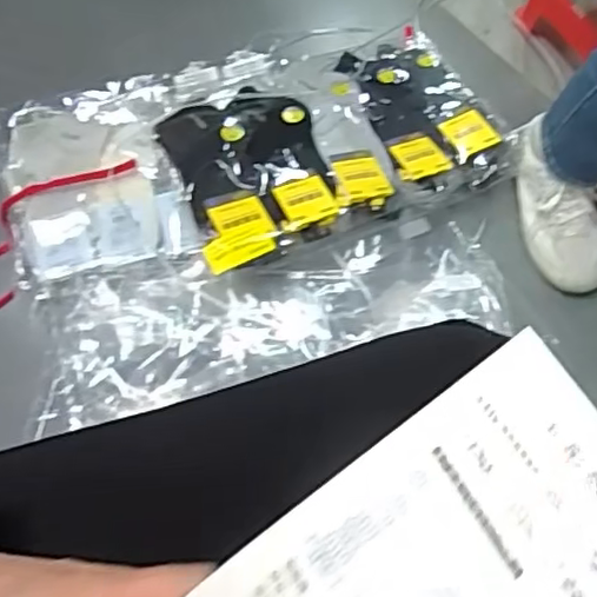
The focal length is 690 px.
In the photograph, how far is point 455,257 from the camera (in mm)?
861

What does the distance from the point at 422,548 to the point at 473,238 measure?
661 mm

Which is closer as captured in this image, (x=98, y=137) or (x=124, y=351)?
(x=124, y=351)

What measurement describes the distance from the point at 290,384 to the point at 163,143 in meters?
0.54

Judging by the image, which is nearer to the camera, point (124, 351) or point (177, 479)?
point (177, 479)

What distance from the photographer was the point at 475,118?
0.86m

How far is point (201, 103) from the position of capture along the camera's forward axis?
2.847ft

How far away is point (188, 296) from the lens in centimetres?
78.3

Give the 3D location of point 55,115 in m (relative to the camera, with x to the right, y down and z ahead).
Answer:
(-0.318, -0.251, 0.944)

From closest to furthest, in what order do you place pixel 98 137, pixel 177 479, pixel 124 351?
pixel 177 479 → pixel 124 351 → pixel 98 137

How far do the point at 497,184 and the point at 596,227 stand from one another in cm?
13.4

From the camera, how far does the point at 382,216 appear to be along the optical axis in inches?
32.60

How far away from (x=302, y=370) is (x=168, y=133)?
1.763ft

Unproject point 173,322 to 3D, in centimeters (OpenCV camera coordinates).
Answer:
(-12.6, 1.4, 78.5)

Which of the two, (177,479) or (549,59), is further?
(549,59)

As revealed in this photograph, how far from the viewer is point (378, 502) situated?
0.25 m

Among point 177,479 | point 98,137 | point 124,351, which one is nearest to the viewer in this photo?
point 177,479

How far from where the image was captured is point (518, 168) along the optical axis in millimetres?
864

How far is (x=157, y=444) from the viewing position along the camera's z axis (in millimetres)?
426

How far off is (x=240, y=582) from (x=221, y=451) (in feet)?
0.55

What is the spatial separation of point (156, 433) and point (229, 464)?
0.145ft

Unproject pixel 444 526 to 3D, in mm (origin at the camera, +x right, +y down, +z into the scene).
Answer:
(50, 72, 249)

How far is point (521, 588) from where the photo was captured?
24.2 cm
